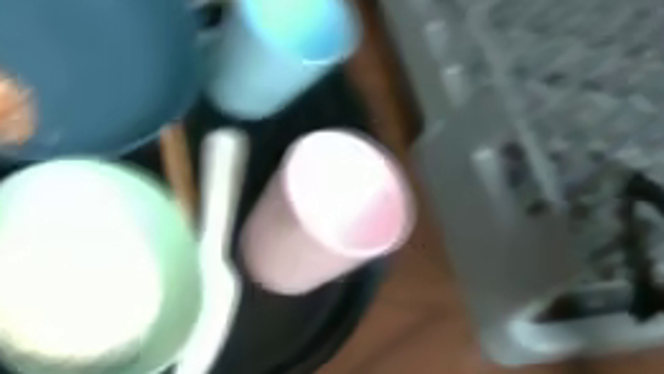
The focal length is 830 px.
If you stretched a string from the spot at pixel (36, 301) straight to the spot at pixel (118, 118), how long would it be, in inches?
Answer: 5.0 inches
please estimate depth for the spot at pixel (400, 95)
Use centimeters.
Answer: 65.0 centimeters
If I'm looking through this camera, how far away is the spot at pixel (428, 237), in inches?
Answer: 23.3 inches
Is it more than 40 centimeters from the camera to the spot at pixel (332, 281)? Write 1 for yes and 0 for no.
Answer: 1
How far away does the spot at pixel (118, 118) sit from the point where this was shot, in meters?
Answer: 0.489 meters
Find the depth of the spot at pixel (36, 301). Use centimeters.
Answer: 40.9 centimeters
